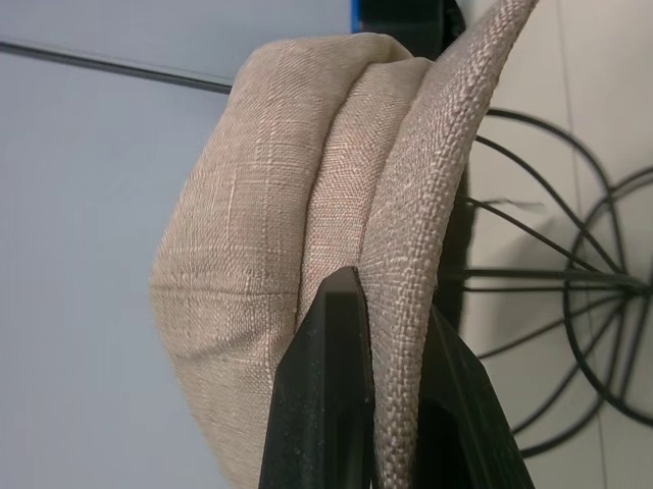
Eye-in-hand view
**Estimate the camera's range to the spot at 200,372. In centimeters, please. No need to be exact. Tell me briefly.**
The spot at 200,372 appears at a camera distance of 12 centimeters.

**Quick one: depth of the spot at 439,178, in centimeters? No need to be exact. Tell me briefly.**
The depth of the spot at 439,178 is 7 centimeters.

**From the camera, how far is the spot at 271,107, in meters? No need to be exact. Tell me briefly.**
Seen from the camera, the spot at 271,107 lies at a depth of 0.12 meters.

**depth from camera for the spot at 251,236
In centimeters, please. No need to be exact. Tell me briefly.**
The spot at 251,236 is at a depth of 11 centimeters.

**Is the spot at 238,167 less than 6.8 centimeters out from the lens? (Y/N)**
N.

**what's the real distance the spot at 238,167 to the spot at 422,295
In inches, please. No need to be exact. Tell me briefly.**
The spot at 238,167 and the spot at 422,295 sit about 3 inches from each other.

